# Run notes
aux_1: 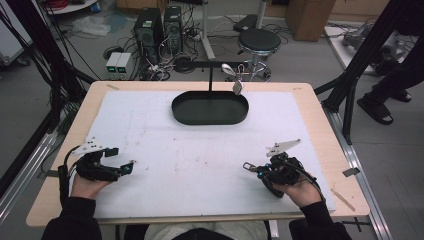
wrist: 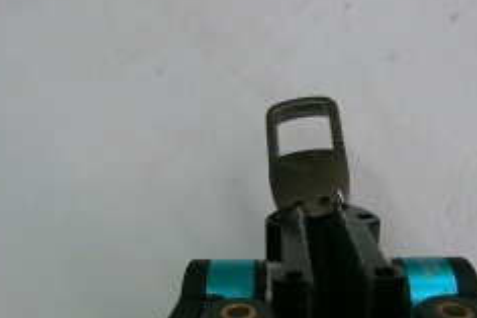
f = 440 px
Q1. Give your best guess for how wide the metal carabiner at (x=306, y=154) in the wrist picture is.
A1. The metal carabiner at (x=306, y=154) in the wrist picture measures 2.1 centimeters across.

